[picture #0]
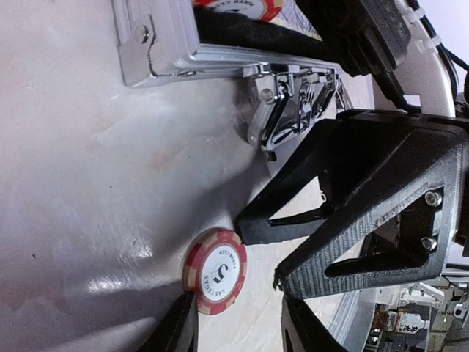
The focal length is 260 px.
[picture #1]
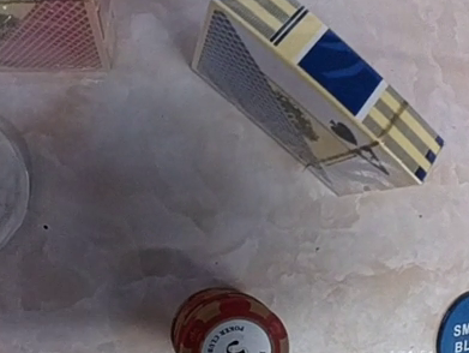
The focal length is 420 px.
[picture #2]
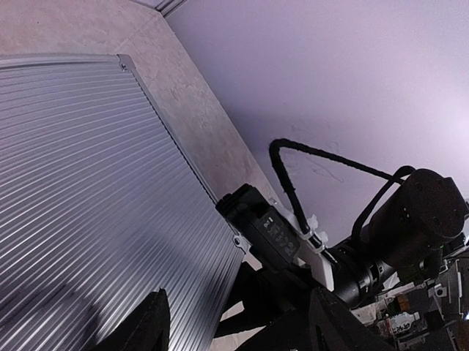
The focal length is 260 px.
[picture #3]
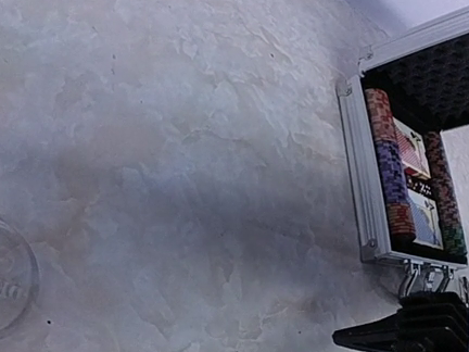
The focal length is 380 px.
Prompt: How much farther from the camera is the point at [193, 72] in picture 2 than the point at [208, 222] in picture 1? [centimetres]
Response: 32.5

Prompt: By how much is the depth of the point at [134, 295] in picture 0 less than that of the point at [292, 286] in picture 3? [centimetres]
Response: 20.2

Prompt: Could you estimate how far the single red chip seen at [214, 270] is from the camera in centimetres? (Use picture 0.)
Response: 10.6

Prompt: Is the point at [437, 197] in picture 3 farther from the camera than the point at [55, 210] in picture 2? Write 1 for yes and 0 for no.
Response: 1

